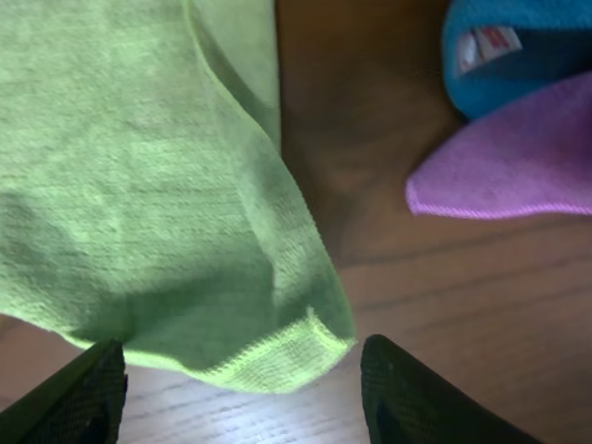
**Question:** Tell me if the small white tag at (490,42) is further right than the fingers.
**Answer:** yes

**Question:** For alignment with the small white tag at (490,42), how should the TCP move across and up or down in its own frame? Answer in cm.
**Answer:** 12.7 to the right / 7.0 up

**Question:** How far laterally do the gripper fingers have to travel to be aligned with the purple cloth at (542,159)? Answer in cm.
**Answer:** 13.5 to the right

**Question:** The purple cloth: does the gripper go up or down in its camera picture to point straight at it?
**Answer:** up

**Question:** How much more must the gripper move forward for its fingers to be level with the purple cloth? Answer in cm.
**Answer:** 10.1

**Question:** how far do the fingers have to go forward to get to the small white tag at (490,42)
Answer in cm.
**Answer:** 15.0

